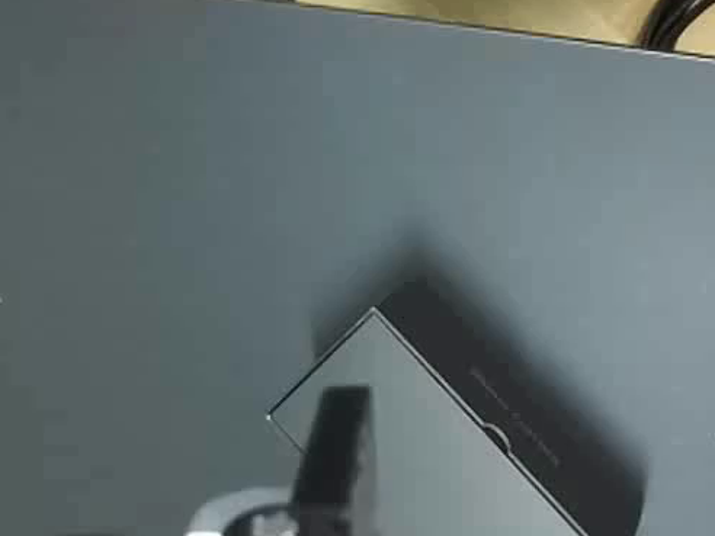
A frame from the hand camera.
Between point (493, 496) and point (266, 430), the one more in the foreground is point (493, 496).
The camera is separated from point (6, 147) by 75.5cm.
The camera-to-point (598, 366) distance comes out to 62.1cm.
